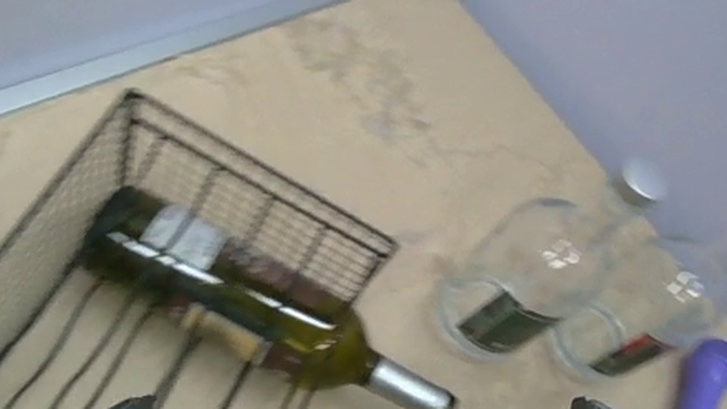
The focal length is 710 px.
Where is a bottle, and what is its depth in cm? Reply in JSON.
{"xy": [235, 297], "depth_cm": 49.0}
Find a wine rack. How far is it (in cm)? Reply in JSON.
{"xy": [245, 187], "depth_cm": 62.0}
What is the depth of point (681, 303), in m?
0.575
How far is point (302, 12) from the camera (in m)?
0.745
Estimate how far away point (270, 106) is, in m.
0.674
